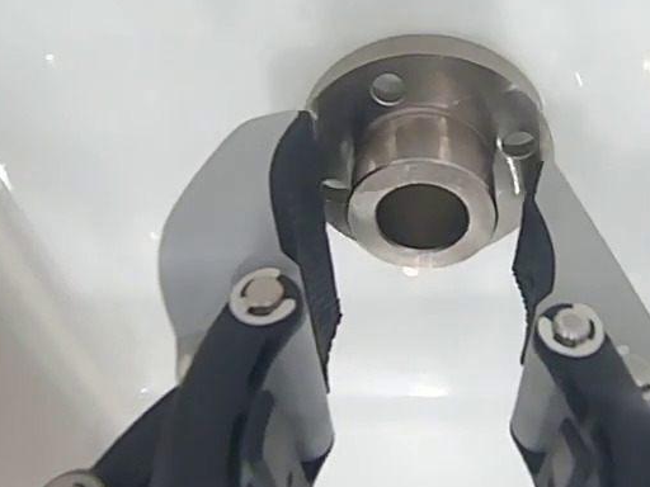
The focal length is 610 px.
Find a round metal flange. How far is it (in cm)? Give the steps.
Position in the image: (434, 131)
Edge pixels: (415, 36), (451, 262)
Size in the image = sqrt((451 - 415)**2 + (262 - 36)**2) = 229 px
Actual size ~ 4.8 cm
Depth = focal length * actual size / size in the image = 610 * 4.8 / 229 = 12.8 cm
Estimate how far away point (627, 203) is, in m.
0.150
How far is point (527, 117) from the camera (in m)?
0.124
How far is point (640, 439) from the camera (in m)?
0.073
